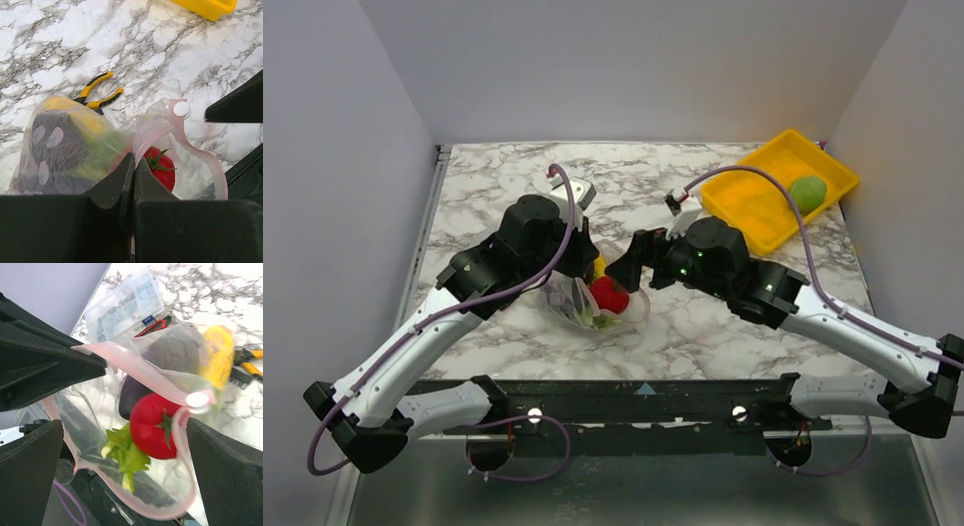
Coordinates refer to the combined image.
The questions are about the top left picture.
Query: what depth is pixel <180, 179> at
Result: 440 millimetres.
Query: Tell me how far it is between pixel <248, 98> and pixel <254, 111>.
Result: 15 millimetres.
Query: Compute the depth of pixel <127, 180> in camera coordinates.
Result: 96 millimetres.
